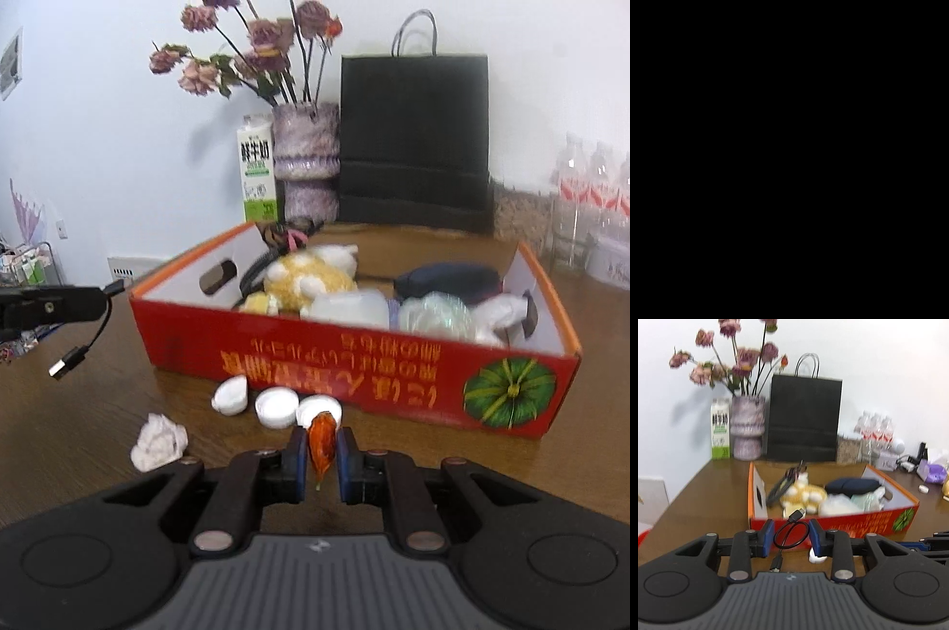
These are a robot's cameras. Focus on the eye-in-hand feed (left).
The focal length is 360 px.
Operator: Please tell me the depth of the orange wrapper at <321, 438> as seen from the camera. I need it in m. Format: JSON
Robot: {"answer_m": 0.121}
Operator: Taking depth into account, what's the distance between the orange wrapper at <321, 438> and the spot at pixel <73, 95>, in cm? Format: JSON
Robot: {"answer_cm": 149.1}
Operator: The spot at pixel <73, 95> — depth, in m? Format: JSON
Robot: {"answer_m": 0.925}
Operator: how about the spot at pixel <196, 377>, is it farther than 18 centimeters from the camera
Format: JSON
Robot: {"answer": true}
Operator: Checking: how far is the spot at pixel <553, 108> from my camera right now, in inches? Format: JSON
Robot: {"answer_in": 18.1}
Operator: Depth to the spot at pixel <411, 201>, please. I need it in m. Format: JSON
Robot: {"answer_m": 0.567}
